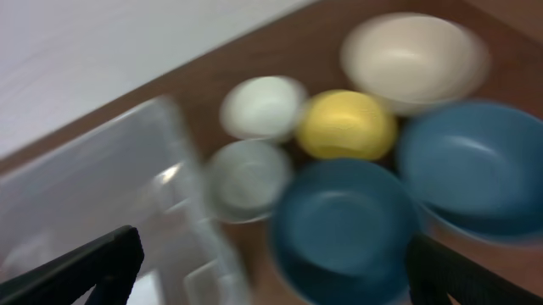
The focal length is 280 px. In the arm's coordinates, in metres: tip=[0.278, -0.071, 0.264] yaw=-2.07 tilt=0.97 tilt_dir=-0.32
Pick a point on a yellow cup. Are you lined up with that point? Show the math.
Yellow cup: at (348, 128)
Going straight down, the gripper lands at: (325, 292)
Error right in the image: about 0.054 m
Error up in the image: about 0.223 m
Image right, in the arm's axes = (cos(yaw), sin(yaw)) = (cos(-2.07), sin(-2.07)) = (-0.479, -0.878)
Image up, in the arm's axes = (-sin(yaw), cos(yaw)) = (0.878, -0.479)
Move = error right * image right + error up * image up = 0.054 * (-0.479, -0.878) + 0.223 * (0.878, -0.479) = (0.170, -0.154) m
Target = tip + move = (0.278, -0.071) + (0.170, -0.154) = (0.448, -0.225) m
Length of the move = sqrt(0.170^2 + (-0.154)^2) = 0.229 m
Lined up (within 0.02 m)? 0.229 >= 0.02, so no
